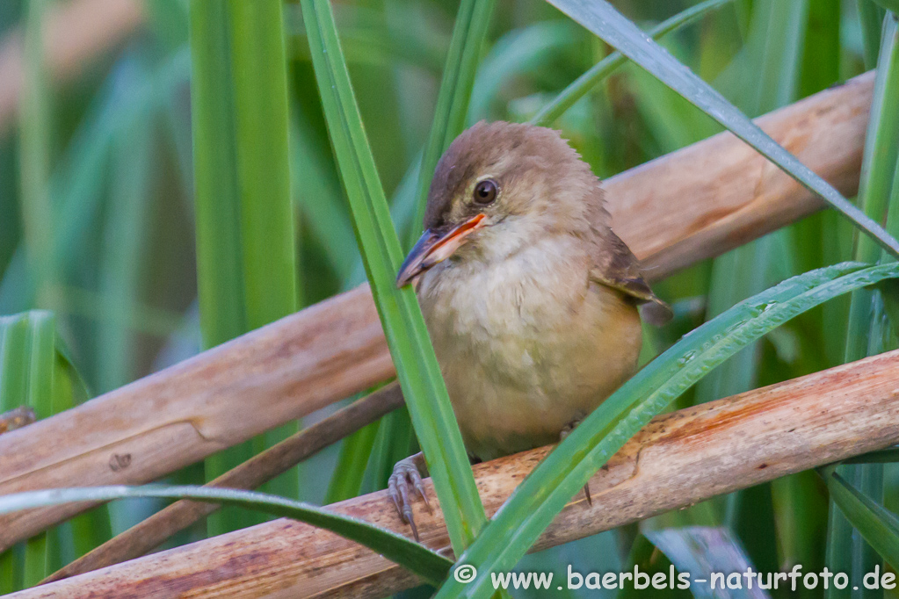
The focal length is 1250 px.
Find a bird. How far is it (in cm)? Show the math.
Pixel: (521, 293)
Endpoints: (514, 451), (532, 125)
Size in the image = √((532 − 514)² + (451 − 125)²) = 326 px
Actual size ≈ 8.2 cm
Depth = focal length × actual size ÷ size in the image = 1250 × 8.2 ÷ 326 = 31.4 cm
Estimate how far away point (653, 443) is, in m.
0.27
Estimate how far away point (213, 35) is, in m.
0.30
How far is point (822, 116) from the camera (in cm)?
34.0
